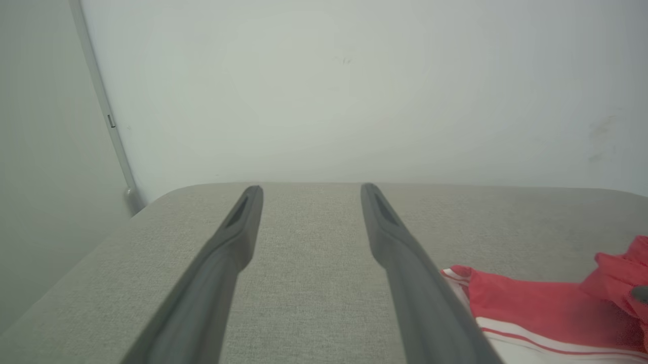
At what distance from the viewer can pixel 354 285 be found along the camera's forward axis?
0.908 feet

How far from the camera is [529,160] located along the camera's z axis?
69.6cm

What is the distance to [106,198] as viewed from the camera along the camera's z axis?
67.6 centimetres

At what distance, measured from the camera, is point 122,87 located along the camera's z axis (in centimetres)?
65.6

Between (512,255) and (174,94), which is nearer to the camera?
(512,255)

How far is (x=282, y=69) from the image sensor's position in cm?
62.5

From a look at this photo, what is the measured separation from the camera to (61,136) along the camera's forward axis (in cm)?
55.0

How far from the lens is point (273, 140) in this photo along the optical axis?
2.289ft

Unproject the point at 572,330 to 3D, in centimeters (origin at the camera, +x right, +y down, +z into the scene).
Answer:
(23.8, 15.1, 21.9)

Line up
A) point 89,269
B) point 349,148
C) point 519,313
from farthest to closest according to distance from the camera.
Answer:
point 349,148, point 89,269, point 519,313

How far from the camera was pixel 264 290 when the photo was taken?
0.272 m

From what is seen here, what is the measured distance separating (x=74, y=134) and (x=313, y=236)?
2.179 ft

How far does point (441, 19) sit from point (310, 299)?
65.2 cm

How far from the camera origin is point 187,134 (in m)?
0.703

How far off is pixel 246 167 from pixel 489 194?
610mm

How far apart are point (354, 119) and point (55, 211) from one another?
0.748 m

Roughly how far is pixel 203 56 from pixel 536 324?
2.553 feet

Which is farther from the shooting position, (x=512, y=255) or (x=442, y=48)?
(x=442, y=48)

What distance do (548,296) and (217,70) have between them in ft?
2.453

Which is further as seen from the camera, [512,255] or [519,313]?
[512,255]

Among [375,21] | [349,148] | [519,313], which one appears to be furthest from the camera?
[349,148]

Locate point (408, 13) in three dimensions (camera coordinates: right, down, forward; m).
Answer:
(0.198, -0.373, 0.570)

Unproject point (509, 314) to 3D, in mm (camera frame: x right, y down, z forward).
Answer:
(181, 138, 233)
